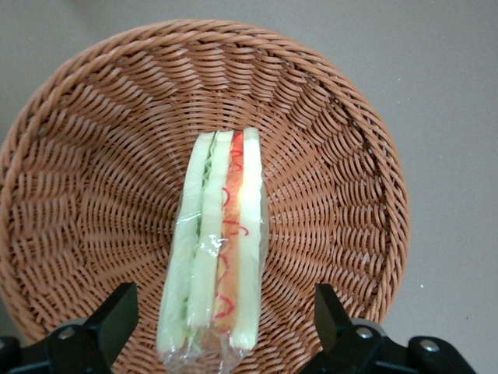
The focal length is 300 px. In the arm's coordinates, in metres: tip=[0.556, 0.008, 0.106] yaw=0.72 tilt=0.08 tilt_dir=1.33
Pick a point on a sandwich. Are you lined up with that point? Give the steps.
Sandwich: pixel (221, 248)
Spot straight below the gripper: (228, 287)
Offset right in the picture: about -0.003 m
Offset up in the picture: about 0.020 m
Picture right, in the arm's axes = (cos(yaw), sin(yaw)) = (cos(0.72), sin(0.72)) = (0.752, 0.659)
Picture up, in the arm's axes = (-sin(yaw), cos(yaw)) = (-0.659, 0.752)
Move = offset right * picture right + offset up * picture up = -0.003 * (0.752, 0.659) + 0.020 * (-0.659, 0.752) = (-0.015, 0.013) m
Goal = tip + move = (0.556, 0.008) + (-0.015, 0.013) = (0.541, 0.021) m
Distance to move = sqrt((-0.015)^2 + 0.013^2) = 0.01985 m
Lined up (within 0.02 m)? 0.01985 < 0.02, so yes
